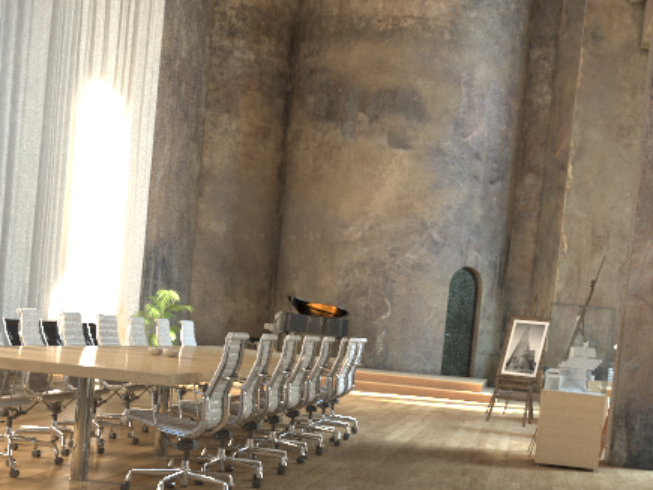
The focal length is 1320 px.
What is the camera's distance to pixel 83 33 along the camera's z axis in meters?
20.1

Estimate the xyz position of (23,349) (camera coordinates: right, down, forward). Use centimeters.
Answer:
(-200, 70, 888)

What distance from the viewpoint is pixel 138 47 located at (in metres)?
22.8

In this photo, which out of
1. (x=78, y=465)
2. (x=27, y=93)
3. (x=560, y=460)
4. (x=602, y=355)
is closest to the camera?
(x=78, y=465)

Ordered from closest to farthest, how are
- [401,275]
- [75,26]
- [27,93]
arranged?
[27,93] < [75,26] < [401,275]

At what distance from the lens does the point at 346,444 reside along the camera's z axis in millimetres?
12636

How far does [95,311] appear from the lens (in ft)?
69.9

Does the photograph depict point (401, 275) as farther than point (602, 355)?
No

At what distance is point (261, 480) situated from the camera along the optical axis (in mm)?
9149

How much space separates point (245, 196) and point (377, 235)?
314 cm

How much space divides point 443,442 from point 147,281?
11.8m

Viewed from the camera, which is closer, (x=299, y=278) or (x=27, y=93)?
(x=27, y=93)

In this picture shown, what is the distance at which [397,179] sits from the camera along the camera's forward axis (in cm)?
2704

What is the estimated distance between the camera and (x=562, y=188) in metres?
27.6

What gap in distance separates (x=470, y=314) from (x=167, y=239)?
21.3 ft

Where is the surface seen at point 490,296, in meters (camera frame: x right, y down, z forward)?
(3.45, 1.08, 27.83)

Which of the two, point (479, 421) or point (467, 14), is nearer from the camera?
point (479, 421)

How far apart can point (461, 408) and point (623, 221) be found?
403cm

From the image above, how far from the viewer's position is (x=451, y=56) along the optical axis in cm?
2725

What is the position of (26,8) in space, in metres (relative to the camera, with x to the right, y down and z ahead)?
(-3.81, -2.96, 17.88)

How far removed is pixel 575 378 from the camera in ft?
79.9

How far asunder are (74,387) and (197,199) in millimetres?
17394

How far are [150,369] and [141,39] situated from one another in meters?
15.8
